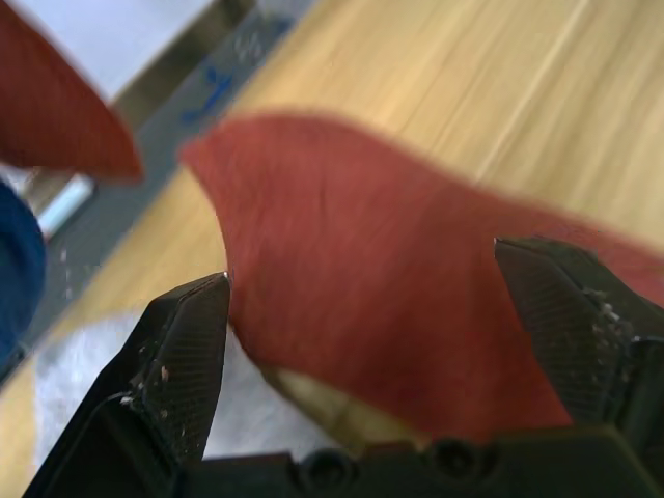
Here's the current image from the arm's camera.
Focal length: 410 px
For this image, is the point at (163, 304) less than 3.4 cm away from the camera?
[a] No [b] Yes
[a]

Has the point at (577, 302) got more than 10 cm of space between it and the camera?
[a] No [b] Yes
[a]

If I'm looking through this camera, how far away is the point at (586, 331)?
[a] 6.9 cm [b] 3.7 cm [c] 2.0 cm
[a]

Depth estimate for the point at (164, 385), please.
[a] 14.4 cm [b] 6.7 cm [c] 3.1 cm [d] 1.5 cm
[b]

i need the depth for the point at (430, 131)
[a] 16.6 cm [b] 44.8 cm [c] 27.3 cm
[a]

